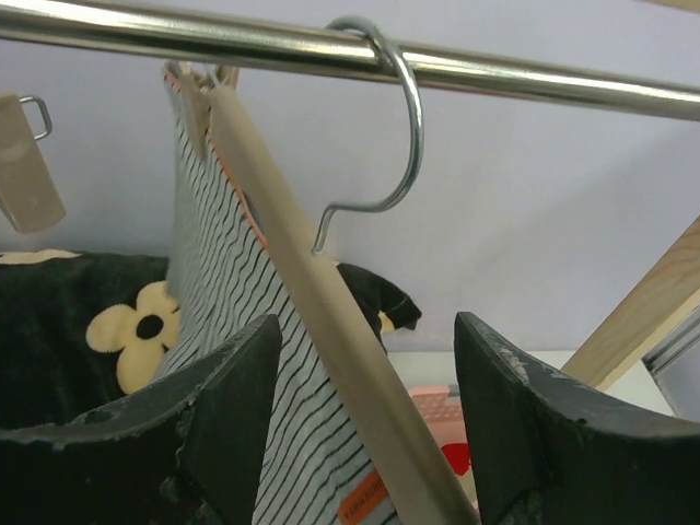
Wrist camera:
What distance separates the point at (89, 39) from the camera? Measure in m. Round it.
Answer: 0.09 m.
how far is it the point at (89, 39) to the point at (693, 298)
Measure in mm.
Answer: 240 mm.
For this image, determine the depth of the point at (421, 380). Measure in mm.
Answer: 714 mm.
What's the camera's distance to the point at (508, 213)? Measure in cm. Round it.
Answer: 60 cm.
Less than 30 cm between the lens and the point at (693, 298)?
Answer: Yes.
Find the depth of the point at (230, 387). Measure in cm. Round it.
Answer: 10 cm.
